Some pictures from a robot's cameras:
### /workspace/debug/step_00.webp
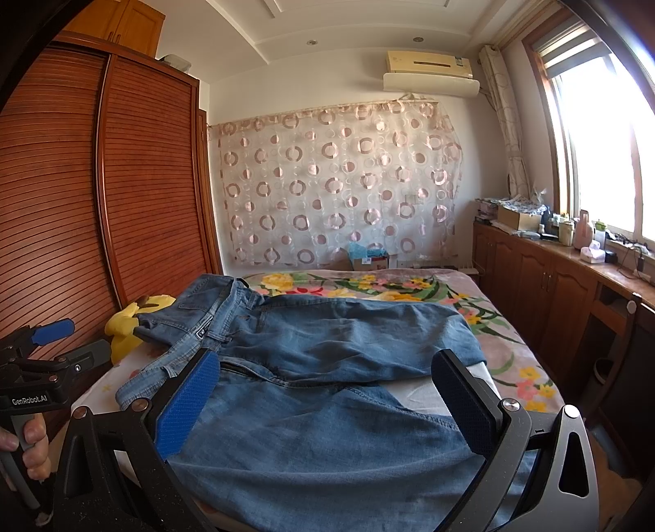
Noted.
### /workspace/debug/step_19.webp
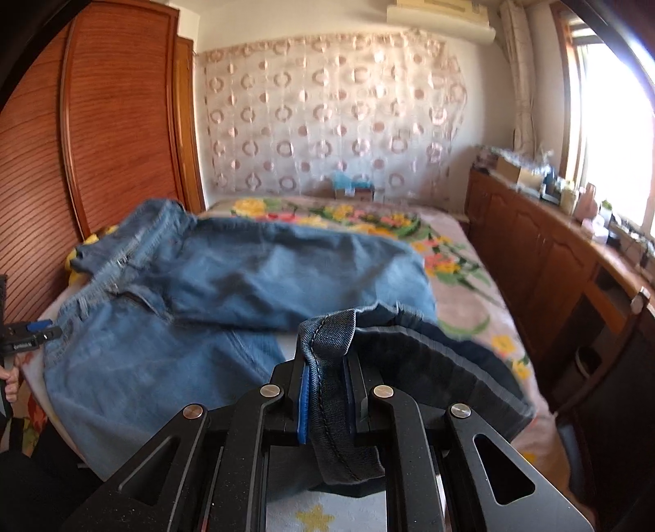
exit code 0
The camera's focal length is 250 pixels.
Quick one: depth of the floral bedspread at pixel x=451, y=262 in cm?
98 centimetres
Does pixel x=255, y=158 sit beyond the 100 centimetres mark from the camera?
Yes
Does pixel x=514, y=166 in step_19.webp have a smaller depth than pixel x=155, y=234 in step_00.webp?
No
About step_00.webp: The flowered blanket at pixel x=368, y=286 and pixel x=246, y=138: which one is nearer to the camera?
The flowered blanket at pixel x=368, y=286
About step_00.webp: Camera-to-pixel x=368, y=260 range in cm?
214 centimetres
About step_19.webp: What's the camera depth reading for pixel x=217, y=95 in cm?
176 centimetres
